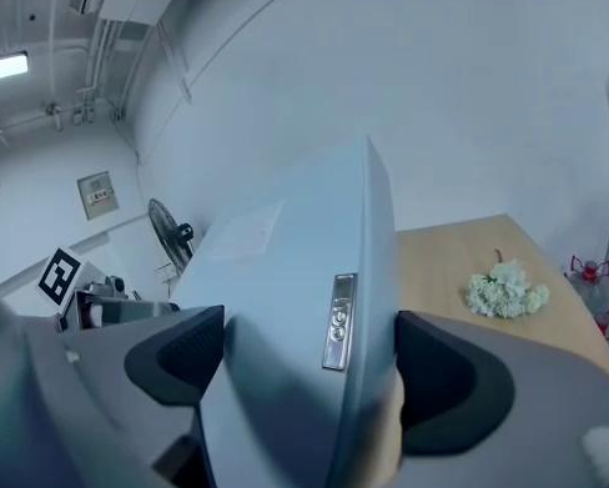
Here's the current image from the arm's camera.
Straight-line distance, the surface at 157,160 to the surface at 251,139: 151 cm.
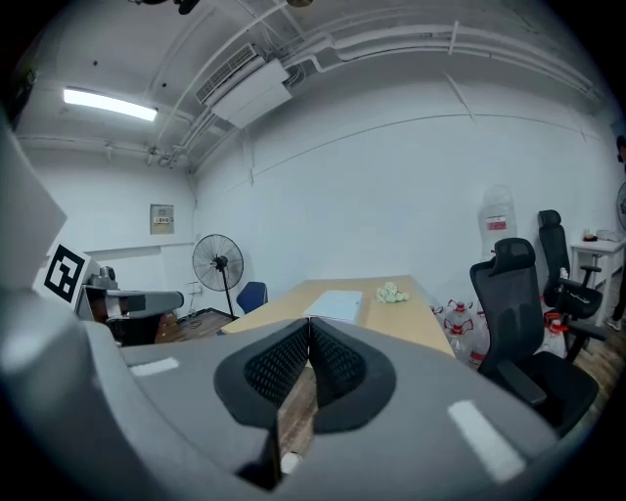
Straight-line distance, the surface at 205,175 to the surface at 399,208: 308 cm.
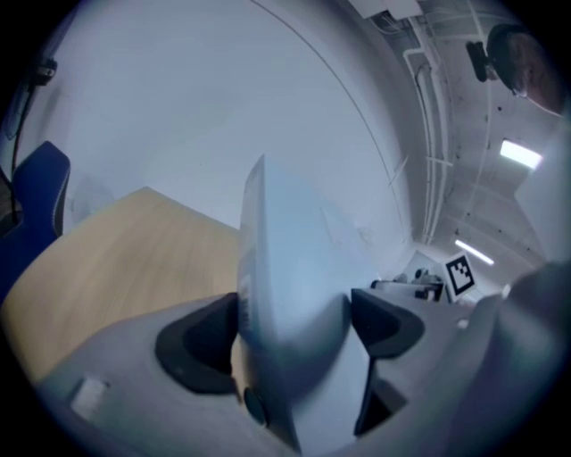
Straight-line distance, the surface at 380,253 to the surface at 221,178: 269 cm.
